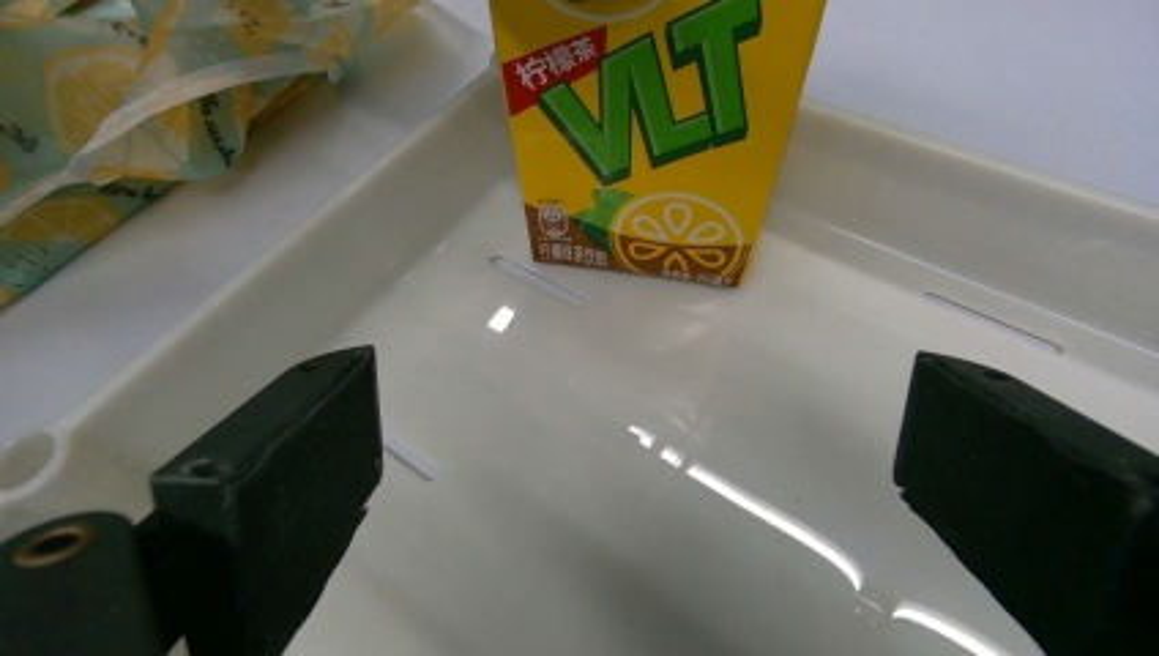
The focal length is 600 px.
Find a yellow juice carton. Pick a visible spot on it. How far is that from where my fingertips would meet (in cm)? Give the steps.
Where the fingertips would meet: at (625, 362), depth: about 11.2 cm
Yellow juice carton: at (654, 83), depth: about 13.0 cm
Forward = object depth - fingertip depth = 13.0 - 11.2 = 1.8 cm
Right of the fingertips: about 0.8 cm
Down from the fingertips: about -6.0 cm
Total distance = sqrt(forward^2 + right^2 + down^2) = sqrt(1.8^2 + 0.8^2 + (-6.0)^2) = 6.3 cm
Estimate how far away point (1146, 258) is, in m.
0.14
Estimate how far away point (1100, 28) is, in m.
0.24
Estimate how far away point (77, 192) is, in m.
0.20
